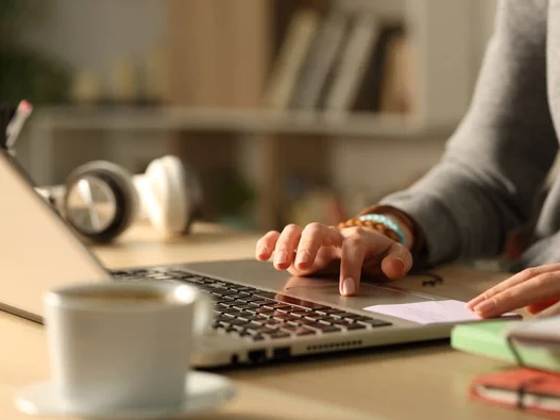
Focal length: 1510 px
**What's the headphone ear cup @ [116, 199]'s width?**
0.075 metres

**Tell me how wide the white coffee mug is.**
0.092 metres

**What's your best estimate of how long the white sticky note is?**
0.083 metres

